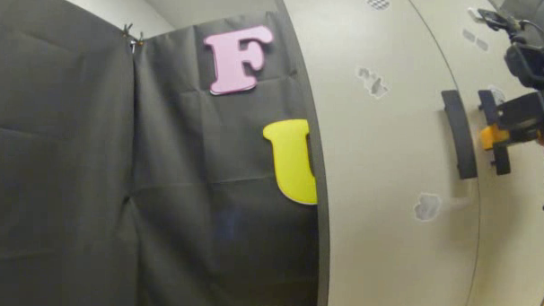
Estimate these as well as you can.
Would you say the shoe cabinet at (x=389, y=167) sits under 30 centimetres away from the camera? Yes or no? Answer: no
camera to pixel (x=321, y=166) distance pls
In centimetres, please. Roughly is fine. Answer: about 45 centimetres
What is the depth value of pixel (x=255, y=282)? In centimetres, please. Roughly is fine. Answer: about 94 centimetres
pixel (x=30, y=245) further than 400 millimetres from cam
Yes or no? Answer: yes
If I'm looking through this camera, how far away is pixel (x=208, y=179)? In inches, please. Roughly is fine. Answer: about 40 inches
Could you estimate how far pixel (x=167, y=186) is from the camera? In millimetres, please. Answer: about 991 millimetres
